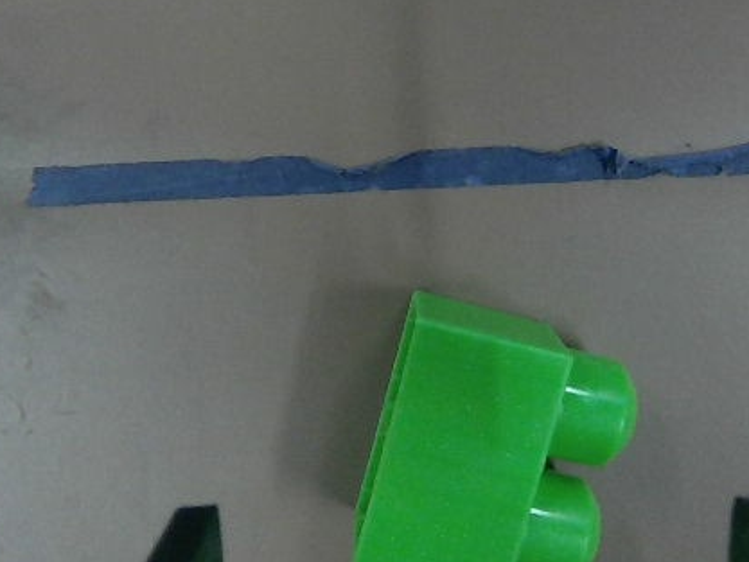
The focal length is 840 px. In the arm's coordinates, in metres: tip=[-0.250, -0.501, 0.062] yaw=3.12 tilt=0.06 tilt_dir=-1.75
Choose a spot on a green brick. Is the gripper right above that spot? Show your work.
Green brick: pixel (485, 464)
Spot straight below the gripper: (460, 467)
Error right in the picture ≈ 0.006 m
Error up in the picture ≈ 0.000 m
Picture right, in the arm's axes = (cos(yaw), sin(yaw)) = (cos(3.12), sin(3.12)) = (-1.000, 0.022)
Picture up, in the arm's axes = (-sin(yaw), cos(yaw)) = (-0.022, -1.000)
Move = error right × picture right + error up × picture up = 0.006 × (-1.000, 0.022) + 0.000 × (-0.022, -1.000) = (-0.006, 0.000) m
New position = tip + move = (-0.250, -0.501) + (-0.006, 0.000) = (-0.256, -0.501) m
Length of the move = √((-0.006)² + 0.000²) = 0.006 m
Lined up (within 0.02 m)? 0.006 < 0.02, so yes
